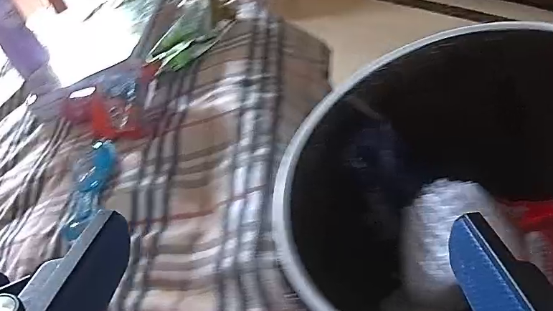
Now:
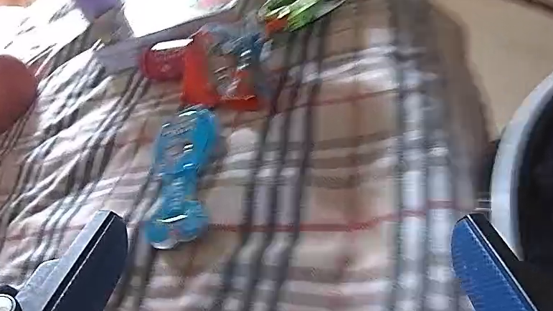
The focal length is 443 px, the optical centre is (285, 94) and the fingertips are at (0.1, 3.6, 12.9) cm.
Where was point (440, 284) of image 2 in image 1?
[248, 243]
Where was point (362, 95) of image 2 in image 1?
[214, 116]
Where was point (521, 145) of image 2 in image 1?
[303, 140]
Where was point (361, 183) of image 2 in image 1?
[210, 181]
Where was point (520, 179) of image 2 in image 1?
[299, 167]
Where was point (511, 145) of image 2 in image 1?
[299, 140]
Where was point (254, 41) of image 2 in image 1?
[136, 85]
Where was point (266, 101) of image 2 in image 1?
[149, 129]
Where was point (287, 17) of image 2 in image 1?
[161, 62]
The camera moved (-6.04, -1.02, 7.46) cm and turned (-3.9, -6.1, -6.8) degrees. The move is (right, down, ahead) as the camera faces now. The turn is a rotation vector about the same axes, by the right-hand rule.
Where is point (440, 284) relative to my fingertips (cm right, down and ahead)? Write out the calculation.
Same point in image 1: (248, 243)
Lens distortion: too large to triangulate
Depth by eye: about 14.5 cm
Right of the camera: about 5.7 cm
Down from the camera: about 7.0 cm
Offset = (right, down, depth) - fingertips = (5.7, 7.0, 14.5) - (0.1, 3.6, 12.9) = (5.6, 3.4, 1.6) cm
If I closed now, would that point be between the fingertips? no
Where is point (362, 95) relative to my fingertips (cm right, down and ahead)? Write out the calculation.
Same point in image 1: (214, 116)
Lens distortion: small
Corrected for the turn = (214, 116) rotated by (3.9, 6.1, 6.8) degrees = (261, 80)
Shift in x = 261 - 362 = -101 px
Pixels from centre = 261 - 285 = -24 px
Depth = (focal length * move right - pixels from centre * move ahead) / shift = (443 * (-6.04) - (-24) * 7.46) / (-101) = (-2675.72 - (-179.04)) / (-101) = -2496.68 / (-101) = 24.7 cm
Right of the camera = (x - centre x) * depth / focal length = (362 - 285) * 24.7 / 443 = 4.3 cm
Down from the camera = (y - centre y) * depth / focal length = (95 - 94) * 24.7 / 443 = 0.1 cm
Offset = (right, down, depth) - fingertips = (4.3, 0.1, 24.7) - (0.1, 3.6, 12.9) = (4.2, -3.5, 11.8) cm
If I closed now, would that point be between the fingertips? no
